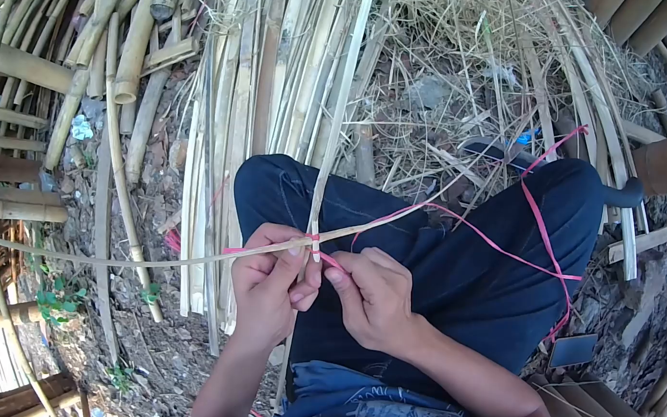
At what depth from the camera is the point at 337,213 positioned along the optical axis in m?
0.48

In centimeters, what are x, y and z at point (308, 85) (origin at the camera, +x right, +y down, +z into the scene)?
(-5.1, -25.9, 58.6)

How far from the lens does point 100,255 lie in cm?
77.2

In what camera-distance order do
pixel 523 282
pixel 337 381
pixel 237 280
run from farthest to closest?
pixel 337 381, pixel 523 282, pixel 237 280

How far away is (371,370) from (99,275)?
95.9cm

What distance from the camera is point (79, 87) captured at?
686 mm

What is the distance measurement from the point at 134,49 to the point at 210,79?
9.76 inches

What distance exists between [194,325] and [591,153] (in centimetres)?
102.2

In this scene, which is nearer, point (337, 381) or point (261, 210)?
point (337, 381)

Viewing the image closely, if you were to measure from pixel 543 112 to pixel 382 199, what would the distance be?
16.12 inches

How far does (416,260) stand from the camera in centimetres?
45.5

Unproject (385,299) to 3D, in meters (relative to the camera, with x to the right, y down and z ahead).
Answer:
(0.045, 0.079, 0.247)

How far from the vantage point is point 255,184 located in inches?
18.24

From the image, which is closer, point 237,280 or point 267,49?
point 237,280

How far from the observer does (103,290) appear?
0.75 metres

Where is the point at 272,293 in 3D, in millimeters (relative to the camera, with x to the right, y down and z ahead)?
(-50, 71, 237)

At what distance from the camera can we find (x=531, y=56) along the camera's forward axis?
48.4 centimetres

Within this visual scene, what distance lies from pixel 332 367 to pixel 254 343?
0.614 feet

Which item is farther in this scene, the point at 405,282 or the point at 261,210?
the point at 261,210

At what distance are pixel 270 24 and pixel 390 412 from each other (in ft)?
2.40

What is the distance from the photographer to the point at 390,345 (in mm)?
265

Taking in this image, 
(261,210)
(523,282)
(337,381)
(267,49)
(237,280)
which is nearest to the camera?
(237,280)

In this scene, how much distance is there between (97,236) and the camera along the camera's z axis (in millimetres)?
763
